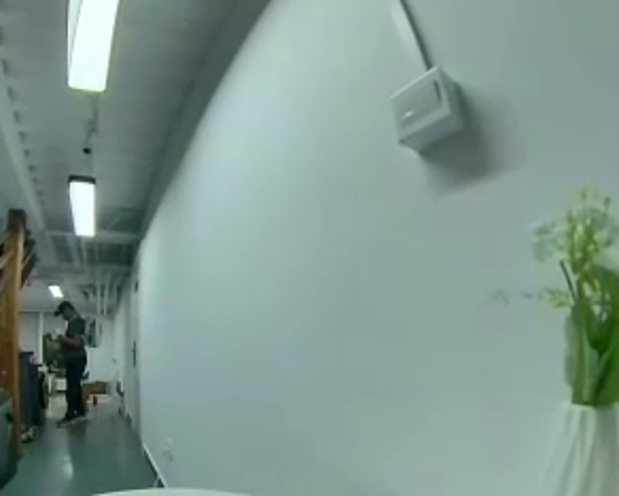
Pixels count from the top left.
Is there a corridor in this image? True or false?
True
